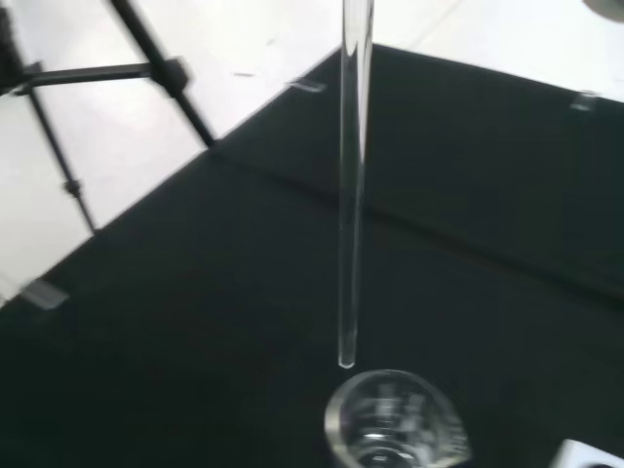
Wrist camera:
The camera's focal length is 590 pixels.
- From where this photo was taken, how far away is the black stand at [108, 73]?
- about 27.1 inches
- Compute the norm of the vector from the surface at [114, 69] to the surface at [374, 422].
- about 20.2 inches
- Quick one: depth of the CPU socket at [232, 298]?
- I can't answer that: there isn't a CPU socket in the photo.
